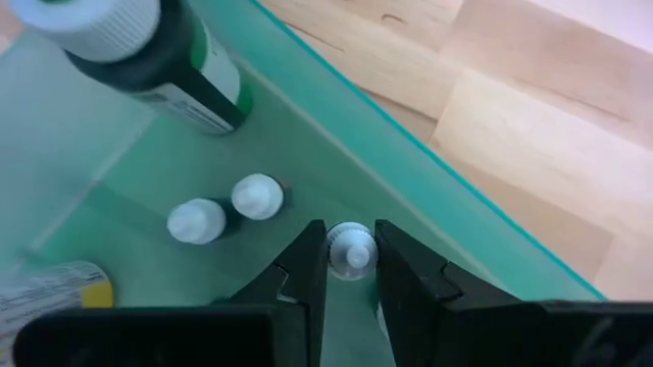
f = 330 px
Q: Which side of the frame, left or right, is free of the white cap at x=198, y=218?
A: right
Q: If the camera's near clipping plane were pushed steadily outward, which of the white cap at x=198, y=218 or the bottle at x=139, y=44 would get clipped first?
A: the bottle
